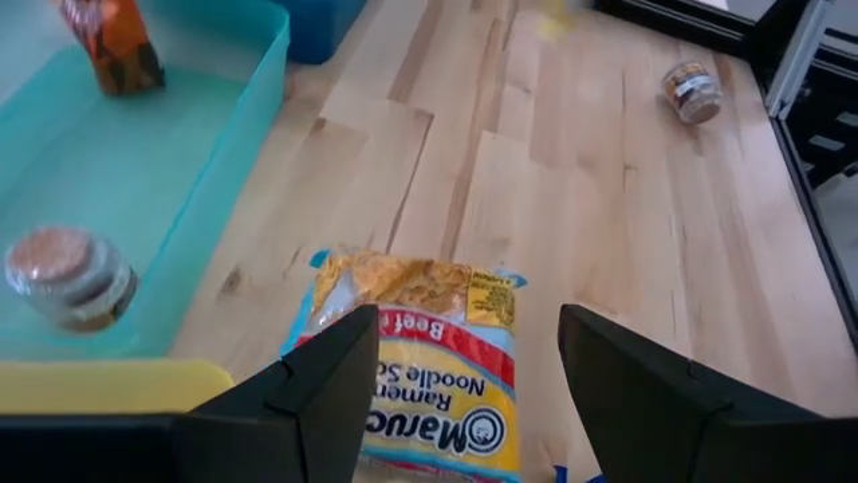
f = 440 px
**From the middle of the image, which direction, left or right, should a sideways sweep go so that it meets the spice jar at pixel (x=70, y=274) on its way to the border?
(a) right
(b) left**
b

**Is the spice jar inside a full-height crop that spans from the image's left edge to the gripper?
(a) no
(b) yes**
b

